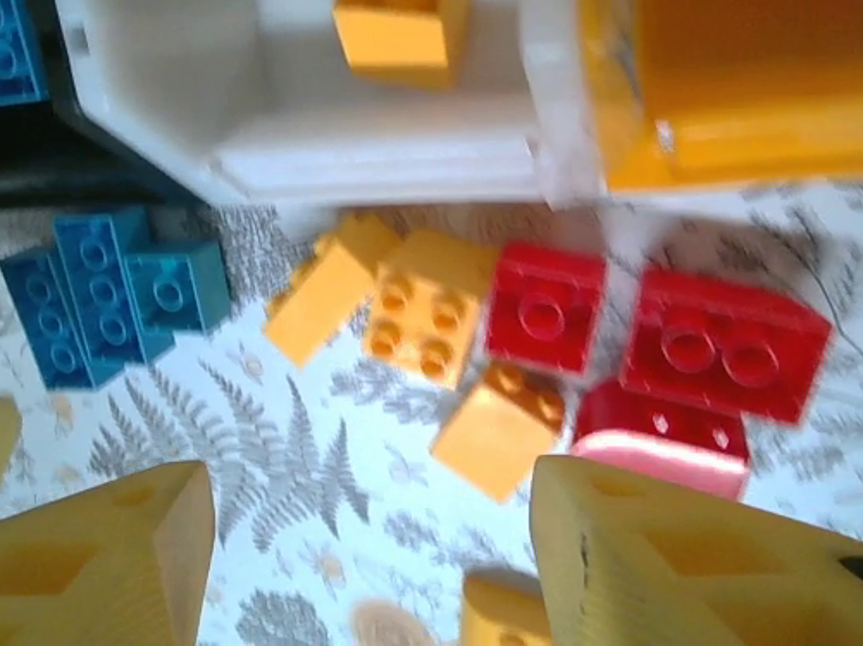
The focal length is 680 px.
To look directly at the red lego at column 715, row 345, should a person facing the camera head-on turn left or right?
Left.
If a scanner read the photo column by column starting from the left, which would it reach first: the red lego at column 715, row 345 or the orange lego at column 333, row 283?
The orange lego.
